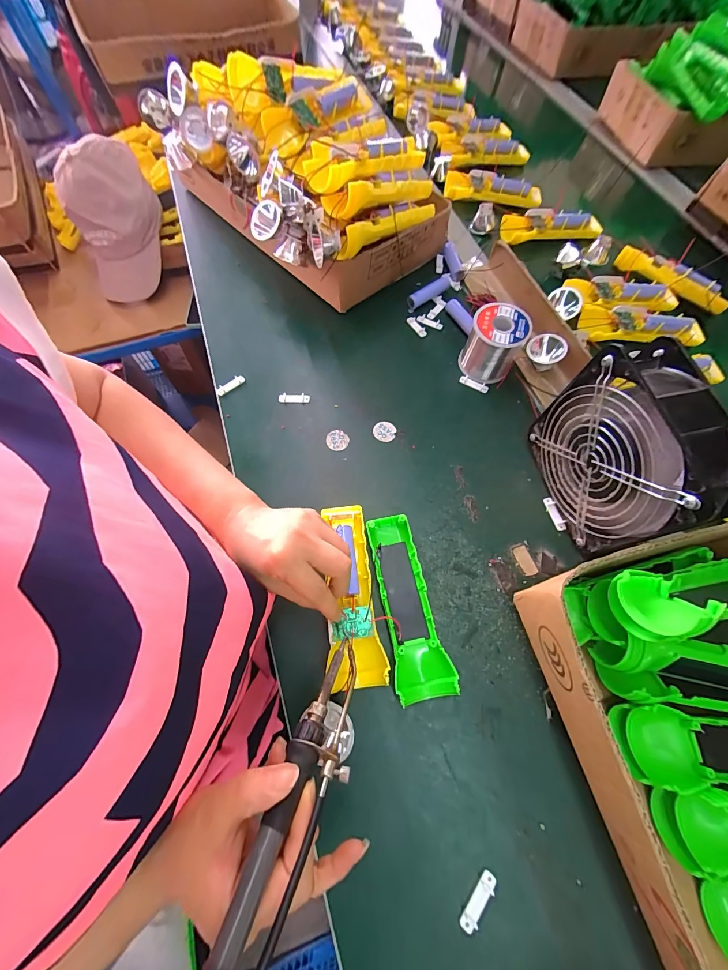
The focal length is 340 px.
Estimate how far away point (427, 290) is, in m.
0.478
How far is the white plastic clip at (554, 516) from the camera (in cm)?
36.9
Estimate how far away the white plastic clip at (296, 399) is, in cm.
42.2
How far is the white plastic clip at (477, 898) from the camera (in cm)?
25.0
